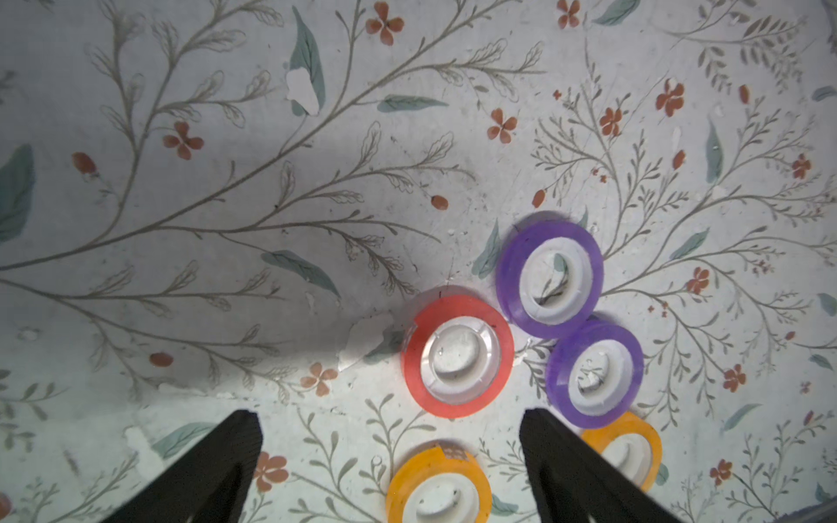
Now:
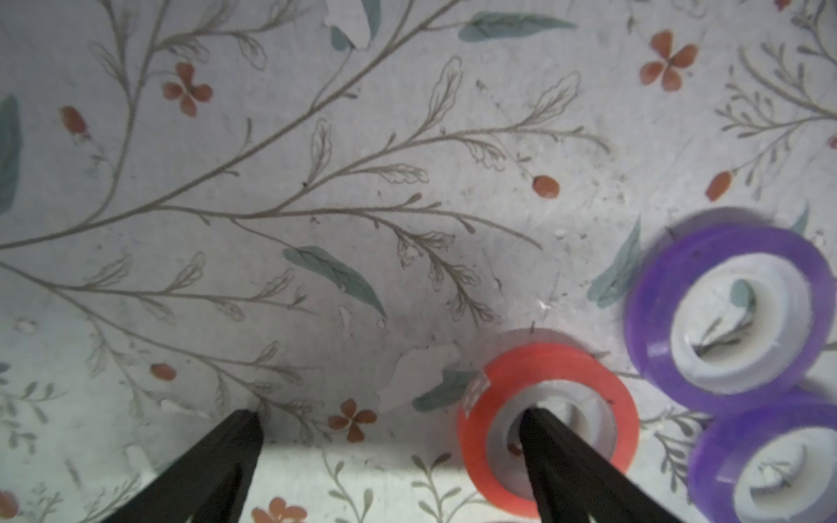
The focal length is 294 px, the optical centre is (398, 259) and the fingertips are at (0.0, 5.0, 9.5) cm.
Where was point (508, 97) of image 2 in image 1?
[411, 147]
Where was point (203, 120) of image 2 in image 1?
[196, 162]
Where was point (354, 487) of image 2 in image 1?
[323, 432]
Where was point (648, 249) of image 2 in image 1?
[504, 239]
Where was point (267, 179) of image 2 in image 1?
[247, 204]
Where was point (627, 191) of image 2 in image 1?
[488, 203]
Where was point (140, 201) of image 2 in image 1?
[142, 223]
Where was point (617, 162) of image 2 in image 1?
[480, 186]
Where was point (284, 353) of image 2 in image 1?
[263, 332]
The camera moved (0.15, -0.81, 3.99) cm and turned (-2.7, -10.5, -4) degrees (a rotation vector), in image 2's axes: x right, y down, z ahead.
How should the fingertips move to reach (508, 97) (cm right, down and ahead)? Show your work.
In image 1: (411, 147)
Lens distortion: small
Without the rotation = (411, 147) rotated by (2.7, 10.5, 4) degrees = (476, 131)
Disparity in y = 131 - 97 = 34 px
Pixels from centre = 131 - 259 = -128 px
Depth = (focal length * move down - pixels from centre * move ahead) / disparity = (294 * (-0.81) - (-128) * 3.99) / 34 = (-238.14 - (-510.72)) / 34 = 272.58 / 34 = 8.0 cm
Right of the camera: about 3.0 cm
Down from the camera: about -4.2 cm
From the fingertips = (right, down, depth) - fingertips = (3.0, -4.2, 8.0) - (0.0, 5.0, 9.5) = (3.0, -9.2, -1.5) cm
Between the fingers? no
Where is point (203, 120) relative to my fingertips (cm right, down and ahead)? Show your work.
In image 1: (196, 162)
Lens distortion: small
Without the rotation = (196, 162) rotated by (2.7, 10.5, 4) degrees = (271, 146)
Disparity in x = 271 - 203 = 68 px
Pixels from centre = 271 - 398 = -127 px
Depth = (focal length * move right - pixels from centre * move ahead) / disparity = (294 * 0.15 - (-127) * 3.99) / 68 = (44.1 - (-506.73)) / 68 = 550.83 / 68 = 8.1 cm
Right of the camera: about -5.4 cm
Down from the camera: about -3.6 cm
From the fingertips = (right, down, depth) - fingertips = (-5.4, -3.6, 8.1) - (0.0, 5.0, 9.5) = (-5.4, -8.6, -1.4) cm
Between the fingers? no
